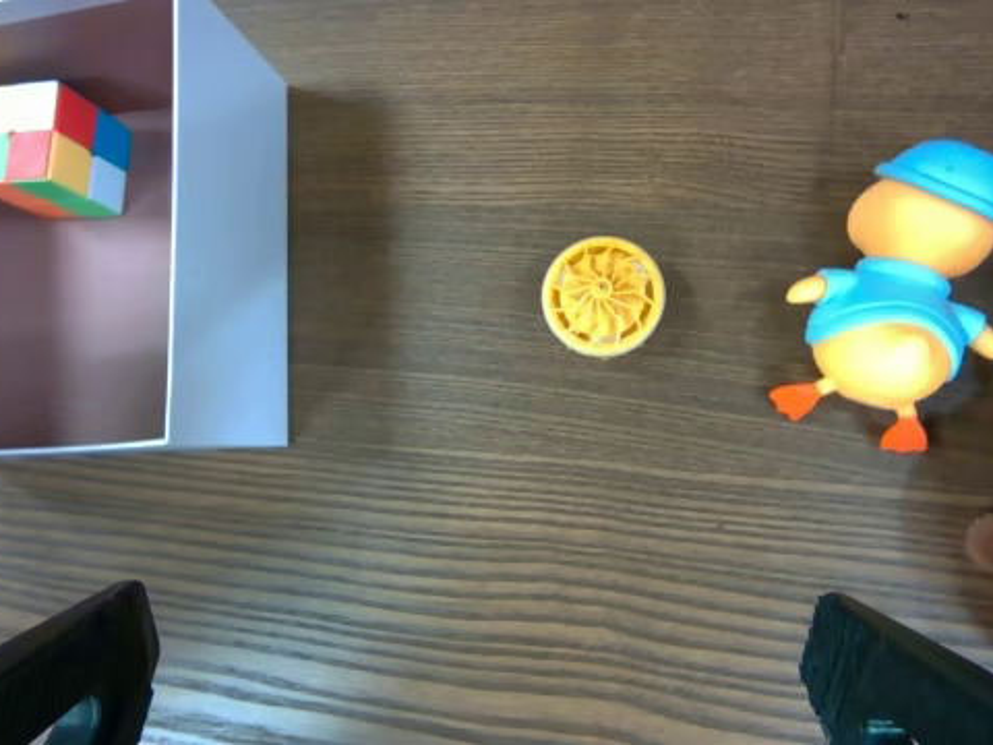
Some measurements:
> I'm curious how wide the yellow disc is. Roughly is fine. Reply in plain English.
Roughly 50 millimetres.
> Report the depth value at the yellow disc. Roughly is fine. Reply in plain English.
It's roughly 283 millimetres from the lens.
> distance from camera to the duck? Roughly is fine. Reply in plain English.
It's 241 millimetres away.
